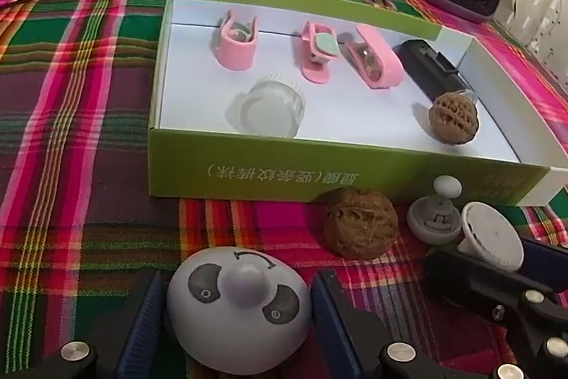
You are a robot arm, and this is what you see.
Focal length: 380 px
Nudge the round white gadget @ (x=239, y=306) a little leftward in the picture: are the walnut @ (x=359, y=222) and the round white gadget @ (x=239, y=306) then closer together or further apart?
further apart
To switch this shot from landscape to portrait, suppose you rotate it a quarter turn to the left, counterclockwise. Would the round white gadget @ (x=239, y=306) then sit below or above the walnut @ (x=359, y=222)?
below
